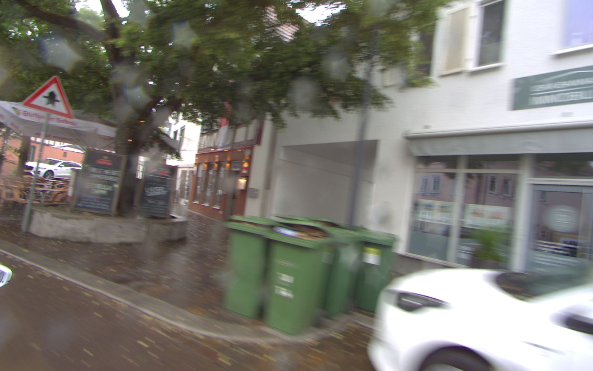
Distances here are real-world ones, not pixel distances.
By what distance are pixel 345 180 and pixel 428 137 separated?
6.28 meters

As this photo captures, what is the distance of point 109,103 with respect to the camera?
9102mm

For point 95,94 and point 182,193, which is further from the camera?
point 182,193

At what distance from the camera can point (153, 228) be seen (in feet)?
21.6

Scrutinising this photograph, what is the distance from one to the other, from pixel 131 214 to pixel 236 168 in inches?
202

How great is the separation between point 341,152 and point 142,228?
650cm

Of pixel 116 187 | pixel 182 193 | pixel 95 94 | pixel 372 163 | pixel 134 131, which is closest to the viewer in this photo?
pixel 116 187

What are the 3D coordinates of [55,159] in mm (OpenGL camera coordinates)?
(-18738, 2526, -23591)

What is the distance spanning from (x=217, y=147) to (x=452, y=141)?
10295 millimetres

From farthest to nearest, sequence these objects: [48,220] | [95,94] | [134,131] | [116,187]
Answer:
1. [95,94]
2. [134,131]
3. [116,187]
4. [48,220]

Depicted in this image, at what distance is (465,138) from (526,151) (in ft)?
3.54

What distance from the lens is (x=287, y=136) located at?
10.6 metres

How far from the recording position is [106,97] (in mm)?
8063

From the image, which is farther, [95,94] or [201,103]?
[95,94]

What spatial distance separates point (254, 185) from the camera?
11130mm

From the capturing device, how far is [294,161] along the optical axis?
11085mm

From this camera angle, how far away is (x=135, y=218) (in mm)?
7211

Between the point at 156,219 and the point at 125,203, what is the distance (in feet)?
2.55

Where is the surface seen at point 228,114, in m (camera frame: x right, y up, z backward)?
(-1.74, 1.89, -7.59)

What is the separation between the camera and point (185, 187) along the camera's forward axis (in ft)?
63.8

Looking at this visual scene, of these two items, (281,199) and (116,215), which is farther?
(281,199)

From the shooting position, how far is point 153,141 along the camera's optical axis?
8.39m

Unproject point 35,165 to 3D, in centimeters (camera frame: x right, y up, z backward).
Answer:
(-1868, 191, -2173)
